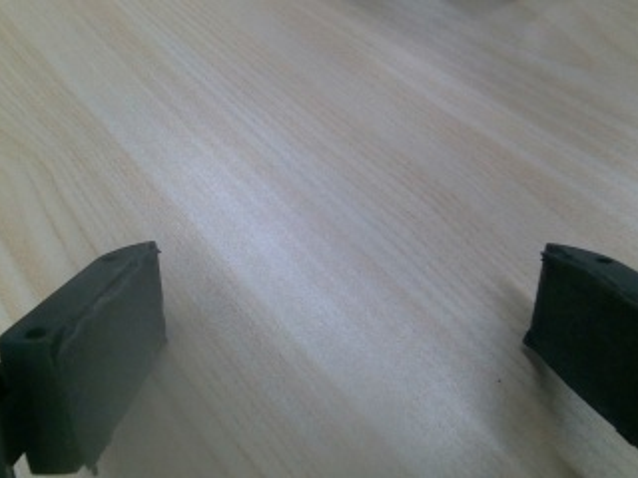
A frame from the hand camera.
Query: What's the depth of the spot at pixel (457, 228) in this frame? (Unit: inches) No need to be exact. Digits only.
Result: 4
Query: Next: the spot at pixel (333, 206) or the spot at pixel (615, 405), which is closer to the camera?
Result: spot at pixel (615, 405)
Query: Give me the depth of the spot at pixel (294, 34). (Unit: inches) No need to be exact. Digits only.
Result: 6
Query: What's the distance to the spot at pixel (599, 385) from the camera position? (Unit: inches) No need to be exact. Digits only.
Result: 3
